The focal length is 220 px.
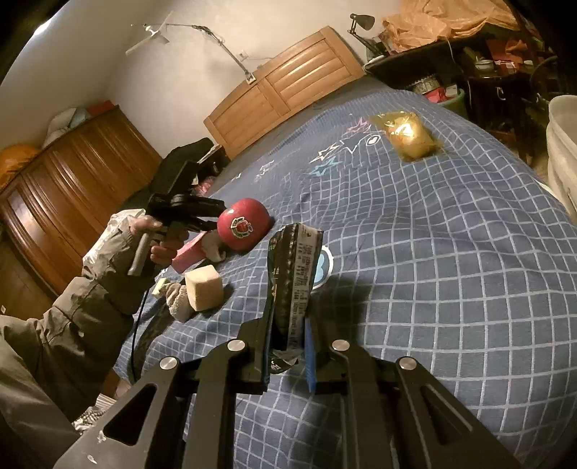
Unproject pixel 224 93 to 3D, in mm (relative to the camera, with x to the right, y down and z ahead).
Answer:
(-587, -1412, 1646)

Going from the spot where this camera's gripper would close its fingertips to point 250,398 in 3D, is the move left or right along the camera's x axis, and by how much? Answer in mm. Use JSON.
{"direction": "left", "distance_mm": 27}

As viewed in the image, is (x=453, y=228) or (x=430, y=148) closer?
(x=453, y=228)

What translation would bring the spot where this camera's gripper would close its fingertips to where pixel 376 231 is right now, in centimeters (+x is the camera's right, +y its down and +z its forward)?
(6.0, -4.7, 1.7)

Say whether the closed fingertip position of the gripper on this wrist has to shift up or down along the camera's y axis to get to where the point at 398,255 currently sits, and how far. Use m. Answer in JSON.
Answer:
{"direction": "up", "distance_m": 0.030}

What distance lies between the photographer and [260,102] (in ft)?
5.29

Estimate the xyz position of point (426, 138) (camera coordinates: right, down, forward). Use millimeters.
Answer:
(138, -108, 172)

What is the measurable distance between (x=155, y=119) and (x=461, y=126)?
2779 millimetres

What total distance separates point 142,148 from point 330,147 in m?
2.65

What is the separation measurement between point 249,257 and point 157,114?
8.551 ft

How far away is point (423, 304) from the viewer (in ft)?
0.31

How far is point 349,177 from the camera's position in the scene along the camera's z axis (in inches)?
9.95

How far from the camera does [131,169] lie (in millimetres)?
1897

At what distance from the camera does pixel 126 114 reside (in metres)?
1.88

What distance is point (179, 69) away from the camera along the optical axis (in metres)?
1.47

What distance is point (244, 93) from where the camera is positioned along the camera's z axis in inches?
62.75

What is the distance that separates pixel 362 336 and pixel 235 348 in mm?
71

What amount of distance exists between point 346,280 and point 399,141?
0.544 ft

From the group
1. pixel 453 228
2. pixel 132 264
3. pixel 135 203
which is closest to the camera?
pixel 453 228

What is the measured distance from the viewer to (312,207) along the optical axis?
26.2 cm

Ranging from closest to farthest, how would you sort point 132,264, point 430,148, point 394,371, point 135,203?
point 394,371
point 430,148
point 132,264
point 135,203

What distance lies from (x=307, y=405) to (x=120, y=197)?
8.010 feet

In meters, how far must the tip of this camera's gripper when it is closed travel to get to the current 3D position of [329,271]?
0.04

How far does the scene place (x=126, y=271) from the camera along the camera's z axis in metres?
0.27

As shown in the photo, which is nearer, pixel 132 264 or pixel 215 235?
pixel 132 264

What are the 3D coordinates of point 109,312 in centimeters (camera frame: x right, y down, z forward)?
(-27.4, 10.3, 24.7)

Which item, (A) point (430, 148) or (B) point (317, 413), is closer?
(B) point (317, 413)
